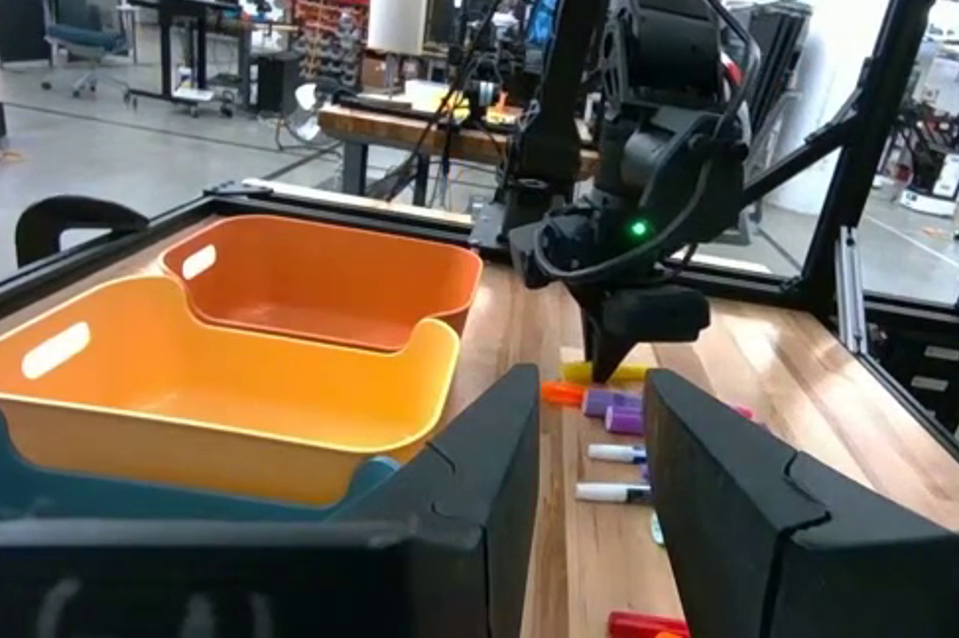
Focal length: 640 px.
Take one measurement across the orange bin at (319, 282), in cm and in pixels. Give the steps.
Physical size ≈ 23.1 cm
Edges: (162, 257), (469, 305)
Apparent size = √((469 − 162)² + (305 − 257)²) = 311 px
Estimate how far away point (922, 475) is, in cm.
48.3
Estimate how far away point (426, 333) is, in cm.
39.7
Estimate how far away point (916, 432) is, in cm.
54.7
